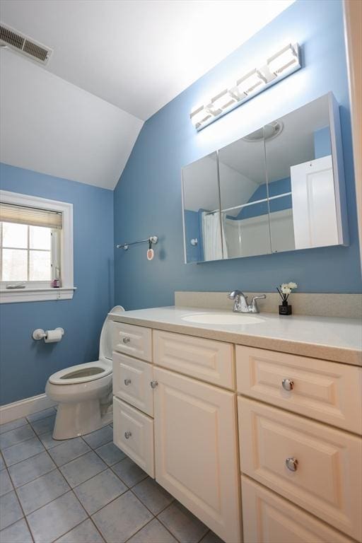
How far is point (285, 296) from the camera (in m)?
1.192
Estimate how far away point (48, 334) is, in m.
2.068
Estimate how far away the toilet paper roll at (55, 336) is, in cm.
207.0
